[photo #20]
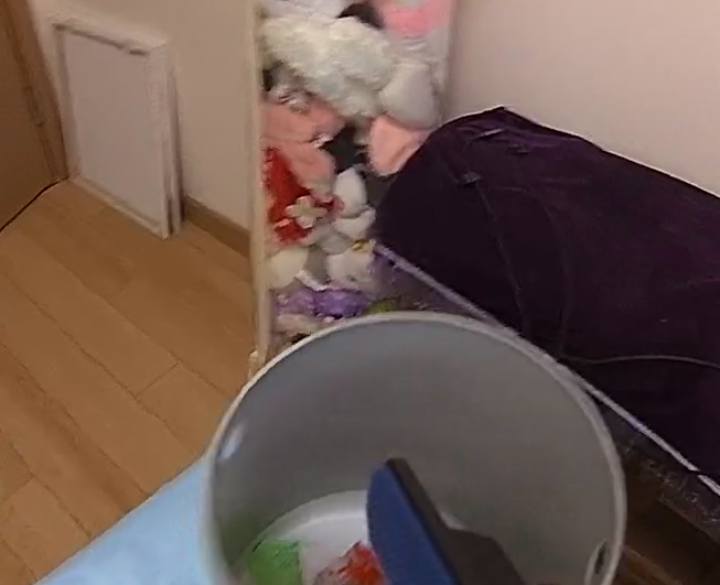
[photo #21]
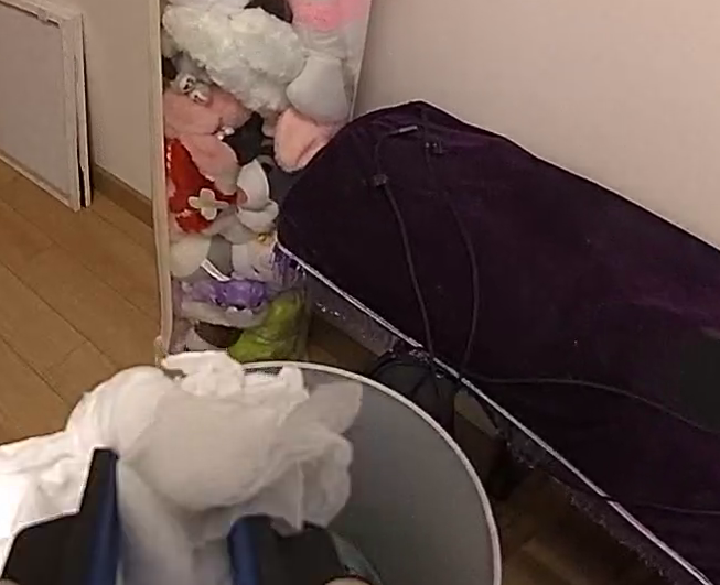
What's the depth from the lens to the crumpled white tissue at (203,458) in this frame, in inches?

Looks like 3.9 inches.

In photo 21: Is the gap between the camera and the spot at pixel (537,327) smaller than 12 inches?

No

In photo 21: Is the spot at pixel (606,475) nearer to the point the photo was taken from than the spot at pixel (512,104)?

Yes

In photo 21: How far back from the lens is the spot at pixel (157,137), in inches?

Somewhere near 30.1 inches.

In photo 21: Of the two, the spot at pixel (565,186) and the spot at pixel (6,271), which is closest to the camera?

That's the spot at pixel (565,186).

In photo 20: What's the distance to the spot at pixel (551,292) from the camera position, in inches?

Approximately 25.9 inches.

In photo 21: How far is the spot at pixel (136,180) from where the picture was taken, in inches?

Maybe 55.2 inches.

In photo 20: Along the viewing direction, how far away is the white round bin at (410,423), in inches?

Its depth is about 19.0 inches.

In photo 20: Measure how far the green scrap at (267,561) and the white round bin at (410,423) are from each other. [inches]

Somewhere around 7.5 inches.

